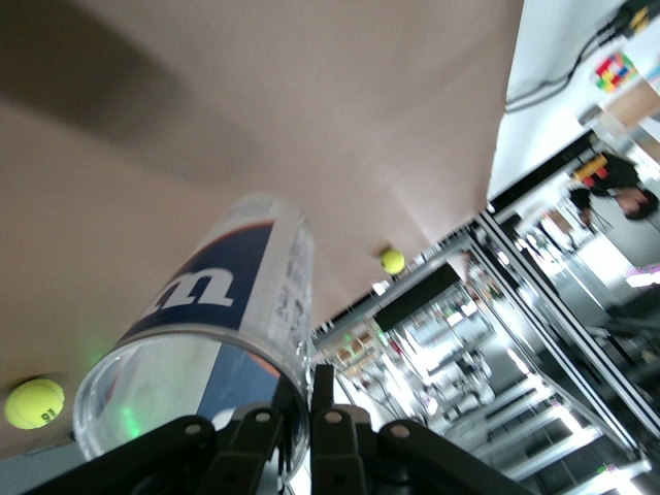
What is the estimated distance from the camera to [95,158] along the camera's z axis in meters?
0.319

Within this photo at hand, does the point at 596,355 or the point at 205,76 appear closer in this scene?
the point at 205,76

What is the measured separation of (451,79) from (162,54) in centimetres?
39.2

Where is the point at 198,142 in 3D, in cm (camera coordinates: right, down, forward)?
(-12.5, -10.1, 37.0)

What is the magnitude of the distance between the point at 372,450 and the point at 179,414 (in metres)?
0.104

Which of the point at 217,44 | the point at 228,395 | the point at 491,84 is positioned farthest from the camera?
the point at 491,84

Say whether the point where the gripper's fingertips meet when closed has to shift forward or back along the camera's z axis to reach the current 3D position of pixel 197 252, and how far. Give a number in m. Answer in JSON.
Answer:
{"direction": "forward", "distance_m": 0.020}

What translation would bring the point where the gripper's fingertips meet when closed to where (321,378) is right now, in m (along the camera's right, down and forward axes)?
(0.006, -0.016, -0.018)

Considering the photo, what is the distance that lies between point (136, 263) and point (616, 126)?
1418 millimetres

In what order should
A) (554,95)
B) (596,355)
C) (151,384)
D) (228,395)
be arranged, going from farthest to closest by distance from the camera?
1. (596,355)
2. (554,95)
3. (228,395)
4. (151,384)

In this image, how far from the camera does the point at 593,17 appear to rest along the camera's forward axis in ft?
2.091

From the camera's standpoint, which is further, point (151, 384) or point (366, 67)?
point (366, 67)

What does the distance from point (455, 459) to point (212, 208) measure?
0.424 metres

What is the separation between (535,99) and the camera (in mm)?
799

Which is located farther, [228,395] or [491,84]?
[491,84]

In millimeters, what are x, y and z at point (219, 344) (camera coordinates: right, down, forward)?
(-60, 49, 208)

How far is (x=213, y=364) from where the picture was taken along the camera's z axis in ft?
0.653

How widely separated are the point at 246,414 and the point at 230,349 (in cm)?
9.0

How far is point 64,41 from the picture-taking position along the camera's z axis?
238 millimetres

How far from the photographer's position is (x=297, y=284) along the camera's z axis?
0.179m

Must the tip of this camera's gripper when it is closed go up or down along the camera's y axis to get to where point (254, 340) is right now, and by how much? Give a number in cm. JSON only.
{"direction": "up", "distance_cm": 3.3}

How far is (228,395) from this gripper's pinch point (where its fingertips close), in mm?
49

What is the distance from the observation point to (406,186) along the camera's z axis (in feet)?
2.608

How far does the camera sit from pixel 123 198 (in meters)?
0.374

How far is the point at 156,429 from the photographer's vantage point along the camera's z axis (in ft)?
0.367

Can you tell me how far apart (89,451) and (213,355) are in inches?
2.75

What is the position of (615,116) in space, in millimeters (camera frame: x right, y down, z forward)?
(867, -418, 1218)
